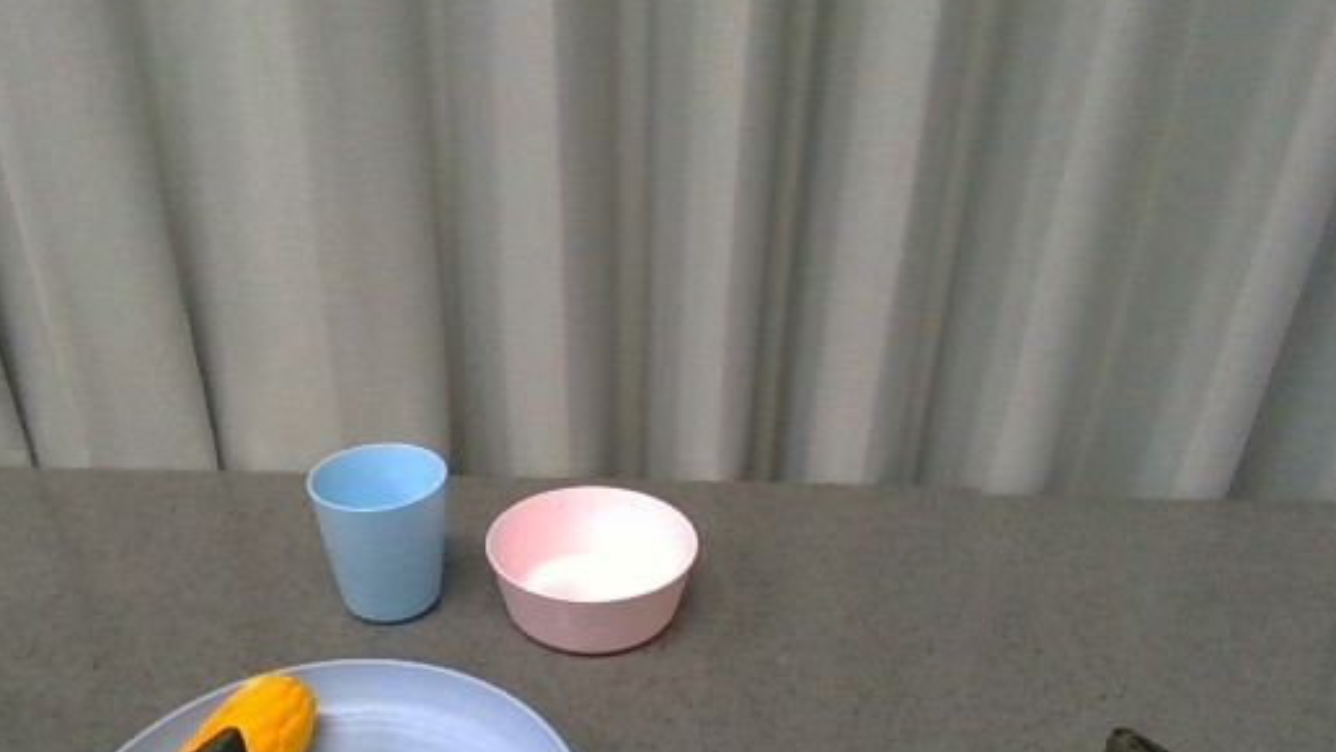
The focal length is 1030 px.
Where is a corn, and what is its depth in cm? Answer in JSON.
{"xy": [272, 706], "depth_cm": 46.6}
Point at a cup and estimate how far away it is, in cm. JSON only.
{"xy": [381, 590], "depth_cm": 57.7}
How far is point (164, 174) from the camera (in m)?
0.663
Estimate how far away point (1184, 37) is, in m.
0.590
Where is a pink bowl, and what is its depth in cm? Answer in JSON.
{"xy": [595, 562], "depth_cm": 63.5}
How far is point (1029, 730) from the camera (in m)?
0.504
